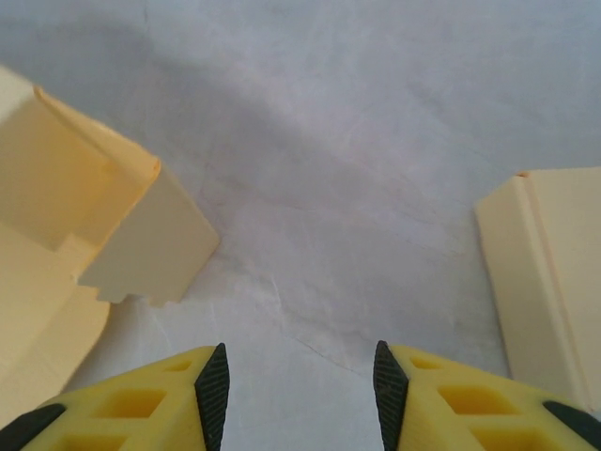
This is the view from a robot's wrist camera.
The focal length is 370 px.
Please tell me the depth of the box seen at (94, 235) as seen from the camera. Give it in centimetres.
19.7
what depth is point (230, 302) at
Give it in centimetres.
19.1
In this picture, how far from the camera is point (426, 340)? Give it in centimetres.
18.8
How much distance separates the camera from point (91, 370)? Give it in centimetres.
18.0
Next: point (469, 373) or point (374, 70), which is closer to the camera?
point (469, 373)
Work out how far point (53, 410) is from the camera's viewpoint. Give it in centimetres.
6.2
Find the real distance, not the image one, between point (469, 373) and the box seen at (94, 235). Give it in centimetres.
19.1
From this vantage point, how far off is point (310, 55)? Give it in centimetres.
23.6
